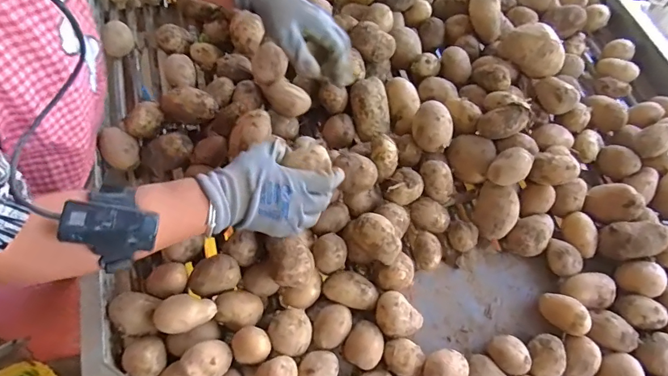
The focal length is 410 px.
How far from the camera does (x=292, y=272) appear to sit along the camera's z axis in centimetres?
48.6

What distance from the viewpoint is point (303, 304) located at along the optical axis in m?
0.517

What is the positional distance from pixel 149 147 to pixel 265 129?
179 millimetres

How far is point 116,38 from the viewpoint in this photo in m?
0.674

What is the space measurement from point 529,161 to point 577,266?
6.27 inches

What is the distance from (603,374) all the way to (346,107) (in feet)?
1.634

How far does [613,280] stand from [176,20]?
0.829m

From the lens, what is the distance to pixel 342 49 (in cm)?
52.3

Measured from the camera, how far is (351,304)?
0.518 meters

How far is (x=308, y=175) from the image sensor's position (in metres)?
0.446

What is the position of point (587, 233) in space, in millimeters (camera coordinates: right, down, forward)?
(353, 64, 572)

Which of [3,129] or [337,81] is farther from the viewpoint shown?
[337,81]

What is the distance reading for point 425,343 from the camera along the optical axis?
53.9 cm

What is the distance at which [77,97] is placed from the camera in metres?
0.419

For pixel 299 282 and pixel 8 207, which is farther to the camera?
pixel 299 282

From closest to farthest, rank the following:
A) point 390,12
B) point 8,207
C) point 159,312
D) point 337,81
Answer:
point 8,207 < point 159,312 < point 337,81 < point 390,12

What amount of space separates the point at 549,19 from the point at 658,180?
33.7cm

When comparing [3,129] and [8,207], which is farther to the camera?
[3,129]

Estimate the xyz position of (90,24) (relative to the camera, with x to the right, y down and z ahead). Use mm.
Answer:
(-282, -189, 476)

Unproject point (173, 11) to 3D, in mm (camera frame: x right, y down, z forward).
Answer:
(-301, -330, 773)

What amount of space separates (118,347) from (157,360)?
0.203 ft

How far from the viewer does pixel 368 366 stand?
488 mm

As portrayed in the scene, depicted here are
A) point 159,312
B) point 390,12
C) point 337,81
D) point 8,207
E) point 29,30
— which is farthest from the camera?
point 390,12
